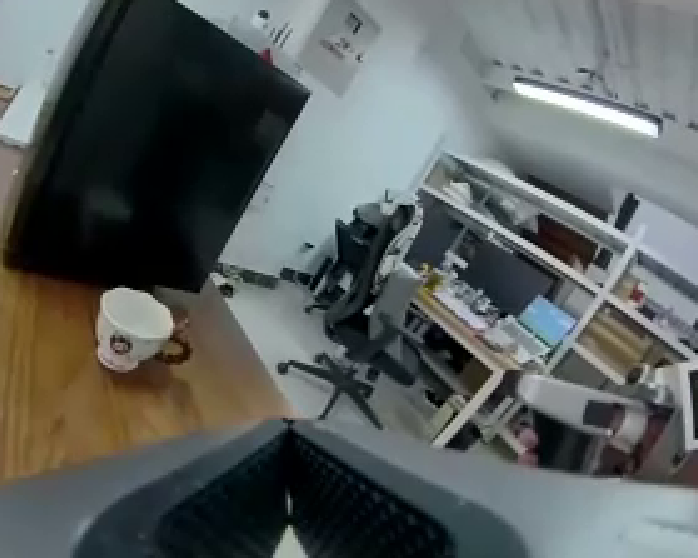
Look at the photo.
The distance between the camera and the point at (356, 314) comes out to 1.93 metres.
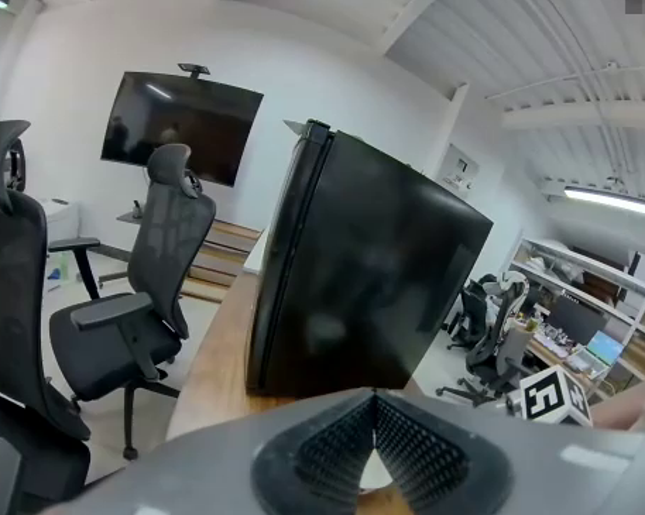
The distance between the camera and the point at (513, 153) comes out to 1.90 metres.
